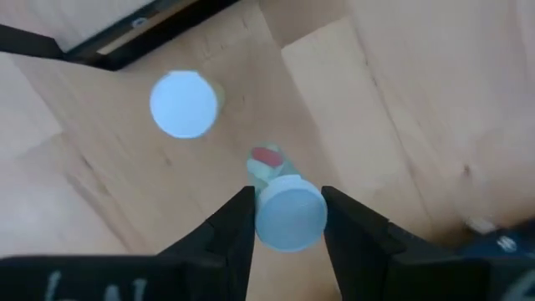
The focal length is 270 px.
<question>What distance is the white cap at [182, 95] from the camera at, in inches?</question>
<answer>~4.1 in.</answer>
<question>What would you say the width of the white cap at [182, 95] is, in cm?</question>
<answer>~2.6 cm.</answer>
